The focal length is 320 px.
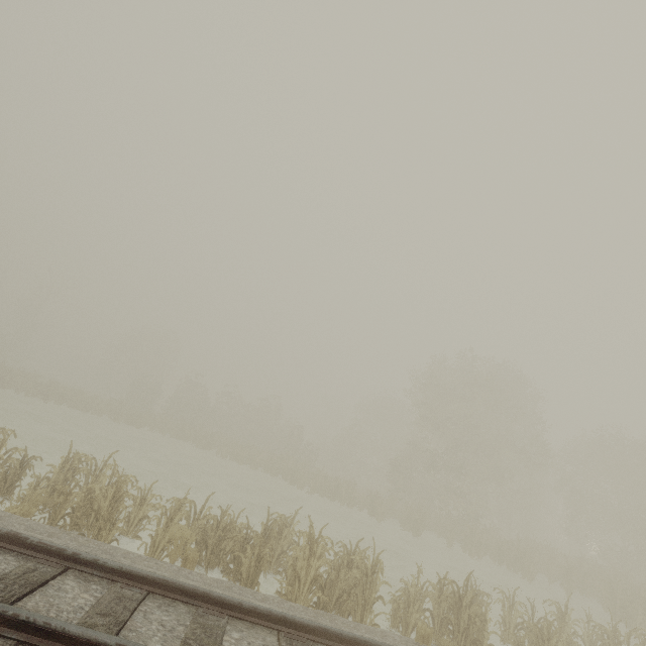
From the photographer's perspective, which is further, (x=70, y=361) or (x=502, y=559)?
(x=70, y=361)

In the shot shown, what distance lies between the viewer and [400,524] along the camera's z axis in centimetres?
2381

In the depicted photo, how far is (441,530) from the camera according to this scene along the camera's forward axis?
73.5 ft

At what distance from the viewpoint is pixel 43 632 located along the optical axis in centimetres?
332

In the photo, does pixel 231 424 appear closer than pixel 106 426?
No

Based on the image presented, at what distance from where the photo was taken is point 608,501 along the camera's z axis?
2636 centimetres

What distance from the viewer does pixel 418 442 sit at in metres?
29.6

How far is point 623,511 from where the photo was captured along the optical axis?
1056 inches

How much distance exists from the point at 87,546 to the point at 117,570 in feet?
5.34

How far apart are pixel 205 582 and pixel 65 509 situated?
154 inches

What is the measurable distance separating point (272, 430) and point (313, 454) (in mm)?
10083

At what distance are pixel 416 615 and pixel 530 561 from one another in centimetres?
1504

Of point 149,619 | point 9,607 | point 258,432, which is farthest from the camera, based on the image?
point 258,432

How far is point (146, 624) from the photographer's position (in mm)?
4121

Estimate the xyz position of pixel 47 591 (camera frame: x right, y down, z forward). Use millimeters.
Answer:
(-3519, 3442, 4133)

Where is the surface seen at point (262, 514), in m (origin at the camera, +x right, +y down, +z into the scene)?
(-2.97, 9.46, 15.97)

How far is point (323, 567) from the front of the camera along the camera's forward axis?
37.6 ft

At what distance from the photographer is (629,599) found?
1485 centimetres

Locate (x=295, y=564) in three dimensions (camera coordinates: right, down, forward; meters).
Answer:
(-0.64, 5.56, 7.43)

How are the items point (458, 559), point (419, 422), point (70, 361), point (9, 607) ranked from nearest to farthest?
point (9, 607) < point (458, 559) < point (419, 422) < point (70, 361)

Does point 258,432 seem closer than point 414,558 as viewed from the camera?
No
